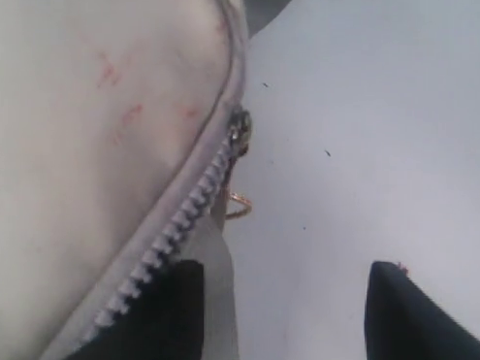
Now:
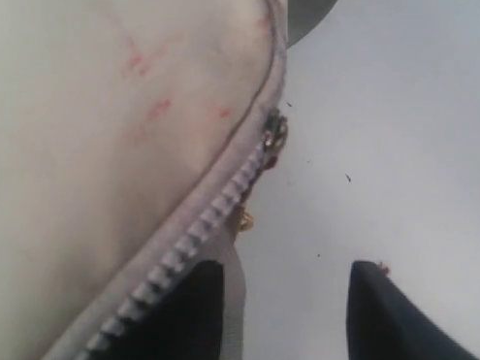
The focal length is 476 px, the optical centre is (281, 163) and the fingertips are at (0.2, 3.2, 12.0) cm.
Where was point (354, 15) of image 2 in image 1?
out of view
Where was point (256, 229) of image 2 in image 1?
[251, 214]
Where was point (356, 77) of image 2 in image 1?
[328, 55]
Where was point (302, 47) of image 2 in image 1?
[272, 29]
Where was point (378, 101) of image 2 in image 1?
[352, 77]
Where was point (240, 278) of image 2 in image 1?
[227, 265]
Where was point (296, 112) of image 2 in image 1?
[271, 92]
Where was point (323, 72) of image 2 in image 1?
[295, 52]
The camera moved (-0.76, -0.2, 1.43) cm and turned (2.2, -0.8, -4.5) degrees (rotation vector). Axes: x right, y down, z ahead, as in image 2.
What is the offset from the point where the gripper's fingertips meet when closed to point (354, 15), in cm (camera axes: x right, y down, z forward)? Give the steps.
In image 1: out of view, so can't triangulate
Depth by eye ≈ 34.0 cm
Right of the camera = (x − centre x) × depth ÷ focal length = (354 − 281) × 34.0 ÷ 476 = 5.2 cm
Down from the camera = (y − centre y) × depth ÷ focal length = (15 − 163) × 34.0 ÷ 476 = -10.6 cm
Offset = (right, down, depth) − fingertips = (5.2, -10.6, 34.0) − (0.2, 3.2, 12.0) = (5.0, -13.8, 22.0) cm
Between the fingers? no
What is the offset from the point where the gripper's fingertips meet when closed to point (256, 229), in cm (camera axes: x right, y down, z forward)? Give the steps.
In image 1: (251, 214)
Lens distortion: small
With the camera's turn undone = (251, 214) rotated by (-2.2, 0.8, 4.5) degrees = (253, 230)
Disparity in x = 253 − 256 = -3 px, too small to triangulate
Depth by eye ≈ 24.0 cm
Right of the camera = (x − centre x) × depth ÷ focal length = (256 − 281) × 24.0 ÷ 476 = -1.3 cm
Down from the camera = (y − centre y) × depth ÷ focal length = (229 − 163) × 24.0 ÷ 476 = 3.3 cm
Offset = (right, down, depth) − fingertips = (-1.3, 3.3, 24.0) − (0.2, 3.2, 12.0) = (-1.5, 0.1, 12.0) cm
Between the fingers? no
